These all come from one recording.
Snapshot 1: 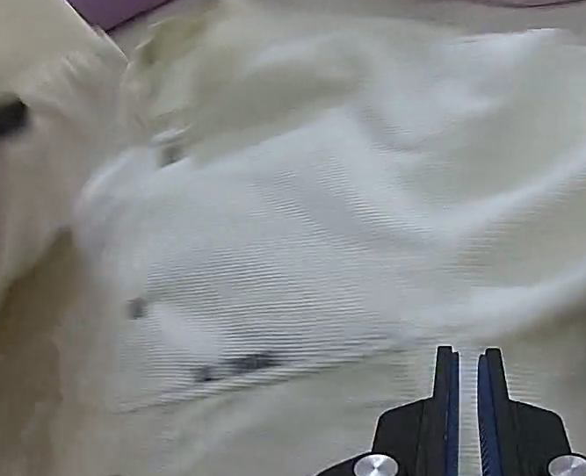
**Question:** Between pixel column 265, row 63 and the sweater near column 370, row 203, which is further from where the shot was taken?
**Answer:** Pixel column 265, row 63 is the farther one.

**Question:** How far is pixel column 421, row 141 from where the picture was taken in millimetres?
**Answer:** Maybe 347 mm.

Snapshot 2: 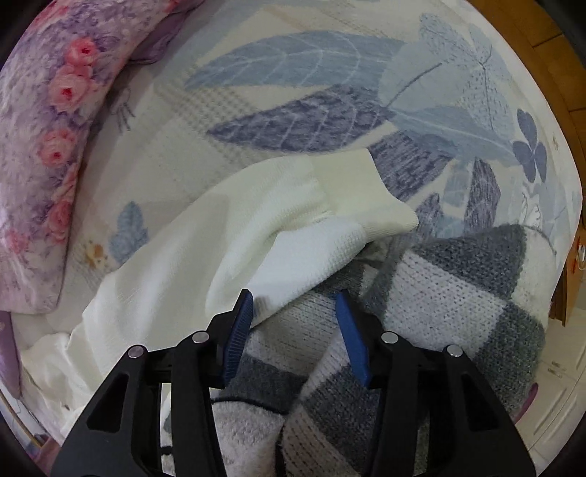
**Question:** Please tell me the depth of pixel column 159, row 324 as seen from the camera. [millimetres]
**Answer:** It's roughly 140 mm from the lens.

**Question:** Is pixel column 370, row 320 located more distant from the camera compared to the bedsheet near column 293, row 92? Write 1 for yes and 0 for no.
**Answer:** 0

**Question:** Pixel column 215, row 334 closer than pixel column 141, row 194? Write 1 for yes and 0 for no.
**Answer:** 1

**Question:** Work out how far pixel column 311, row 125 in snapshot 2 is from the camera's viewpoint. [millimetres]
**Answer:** It's 181 mm away.

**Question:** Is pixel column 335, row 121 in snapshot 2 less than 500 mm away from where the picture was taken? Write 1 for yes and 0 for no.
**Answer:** 1

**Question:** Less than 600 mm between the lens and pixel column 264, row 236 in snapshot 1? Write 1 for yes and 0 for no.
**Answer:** 1

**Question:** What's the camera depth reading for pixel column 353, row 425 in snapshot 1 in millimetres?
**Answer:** I'd estimate 290 mm.

